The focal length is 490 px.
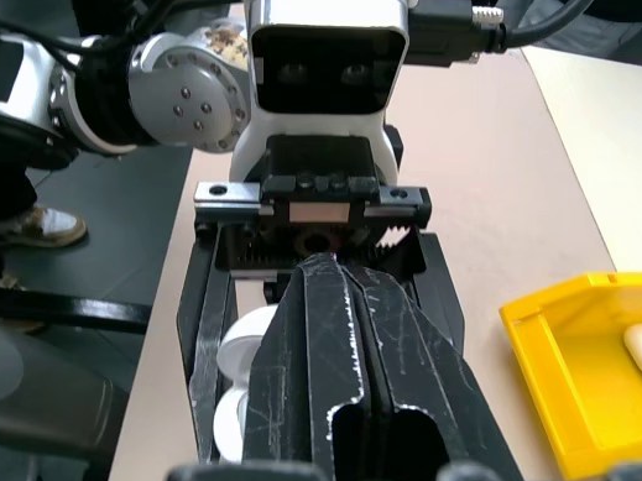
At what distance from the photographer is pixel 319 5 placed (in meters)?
0.12

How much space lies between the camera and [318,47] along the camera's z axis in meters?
0.12

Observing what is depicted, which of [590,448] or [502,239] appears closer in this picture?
[590,448]

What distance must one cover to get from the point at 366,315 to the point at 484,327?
31.9cm

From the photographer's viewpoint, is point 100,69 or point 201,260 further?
point 100,69

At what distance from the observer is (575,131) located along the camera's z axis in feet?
1.88

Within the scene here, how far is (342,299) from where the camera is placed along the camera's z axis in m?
0.07

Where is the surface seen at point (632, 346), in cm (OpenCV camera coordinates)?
(23.5, 8.0, 37.4)

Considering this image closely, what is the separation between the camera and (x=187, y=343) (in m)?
0.13

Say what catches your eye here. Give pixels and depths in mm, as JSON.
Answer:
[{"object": "case", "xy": [238, 353], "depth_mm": 113}]

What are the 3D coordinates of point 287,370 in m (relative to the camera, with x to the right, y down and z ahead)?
(-0.004, 0.017, 0.064)

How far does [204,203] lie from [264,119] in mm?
33

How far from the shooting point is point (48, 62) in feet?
0.93

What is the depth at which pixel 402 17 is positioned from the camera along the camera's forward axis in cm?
11.8

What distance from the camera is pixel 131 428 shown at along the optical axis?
28.5 centimetres

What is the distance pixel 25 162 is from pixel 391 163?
9.81 inches

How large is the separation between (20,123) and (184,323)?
0.21 m

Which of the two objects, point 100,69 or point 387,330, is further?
point 100,69
